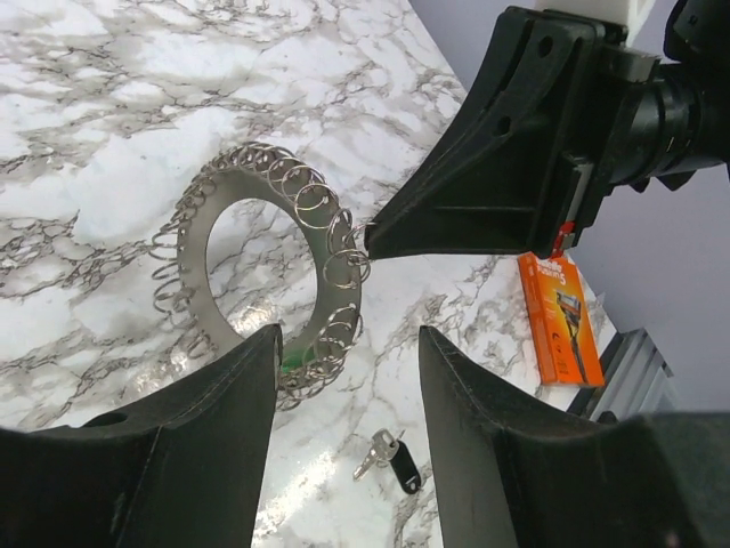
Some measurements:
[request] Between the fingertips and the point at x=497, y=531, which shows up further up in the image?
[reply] The fingertips.
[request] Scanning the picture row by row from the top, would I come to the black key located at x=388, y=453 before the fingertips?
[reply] No.
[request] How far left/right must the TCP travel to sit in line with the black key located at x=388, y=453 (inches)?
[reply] Right: 1.0 inches.
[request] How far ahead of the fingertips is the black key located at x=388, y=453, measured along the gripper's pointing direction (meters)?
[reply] 0.053 meters.
